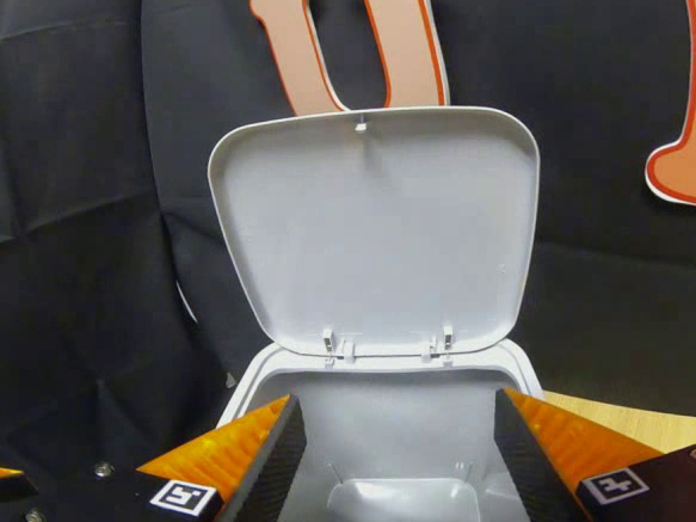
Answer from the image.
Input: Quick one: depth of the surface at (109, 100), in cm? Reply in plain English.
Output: Relative to the camera, the surface at (109, 100) sits at a depth of 45.7cm.
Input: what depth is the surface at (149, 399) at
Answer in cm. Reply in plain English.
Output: The distance between the lens and the surface at (149, 399) is 58.8cm.
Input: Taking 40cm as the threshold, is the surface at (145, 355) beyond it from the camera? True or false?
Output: true
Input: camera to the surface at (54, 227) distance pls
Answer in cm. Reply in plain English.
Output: The surface at (54, 227) appears at a camera distance of 43.8cm.
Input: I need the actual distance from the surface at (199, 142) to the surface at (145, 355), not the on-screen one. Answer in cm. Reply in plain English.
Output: The estimated distance from the surface at (145, 355) to the surface at (199, 142) is 40.4cm.
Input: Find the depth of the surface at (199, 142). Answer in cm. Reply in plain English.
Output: The depth of the surface at (199, 142) is 49.6cm.
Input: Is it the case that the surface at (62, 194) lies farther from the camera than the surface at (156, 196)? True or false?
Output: false
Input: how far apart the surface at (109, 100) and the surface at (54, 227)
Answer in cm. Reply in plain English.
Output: The straight-line distance between the surface at (109, 100) and the surface at (54, 227) is 22.7cm.
